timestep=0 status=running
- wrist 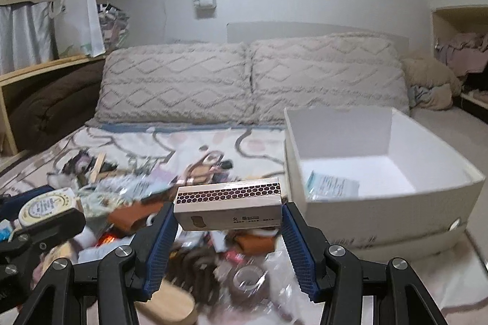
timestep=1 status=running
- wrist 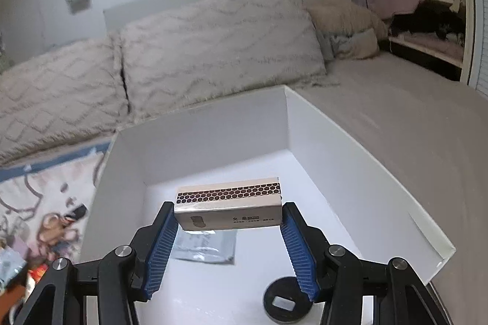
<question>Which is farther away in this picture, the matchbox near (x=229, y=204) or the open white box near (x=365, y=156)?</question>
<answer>The open white box</answer>
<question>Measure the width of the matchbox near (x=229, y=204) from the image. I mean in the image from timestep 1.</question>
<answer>25 millimeters</answer>
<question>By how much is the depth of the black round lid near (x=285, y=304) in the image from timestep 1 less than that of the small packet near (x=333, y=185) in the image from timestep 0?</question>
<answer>200 millimeters</answer>
